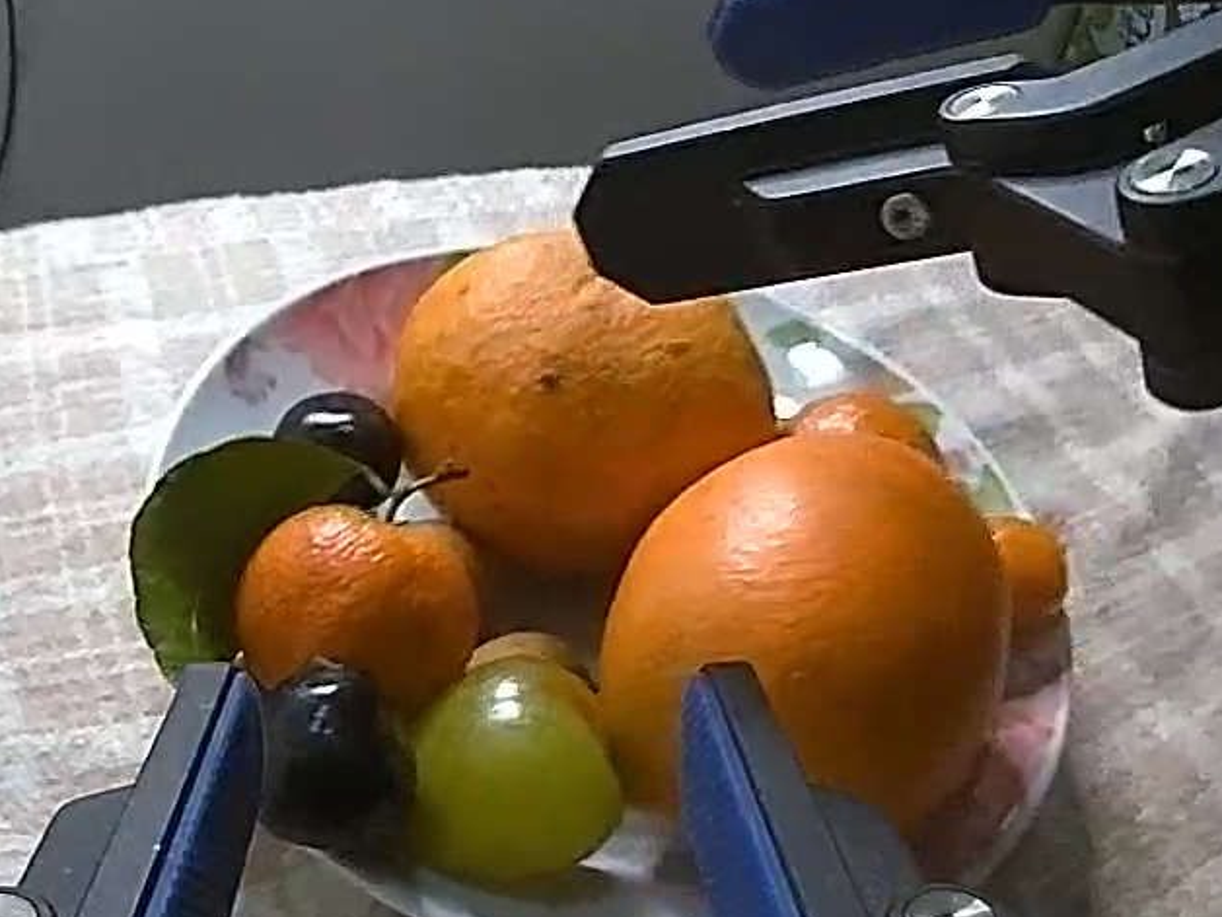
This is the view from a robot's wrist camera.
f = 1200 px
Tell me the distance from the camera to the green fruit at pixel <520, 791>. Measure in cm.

~15.9 centimetres

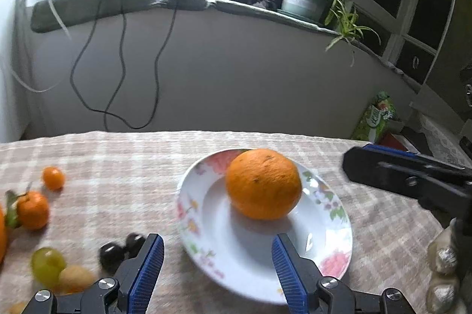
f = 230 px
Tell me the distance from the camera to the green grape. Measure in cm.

~13.7 centimetres

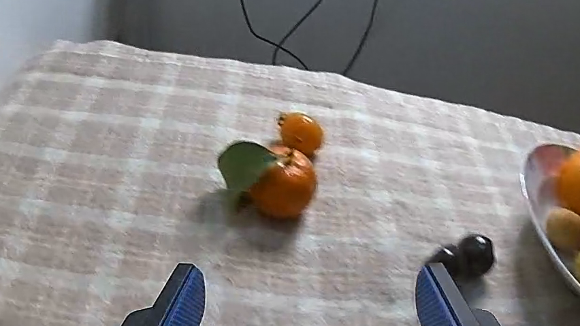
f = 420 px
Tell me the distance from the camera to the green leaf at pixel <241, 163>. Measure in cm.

~20.7 centimetres

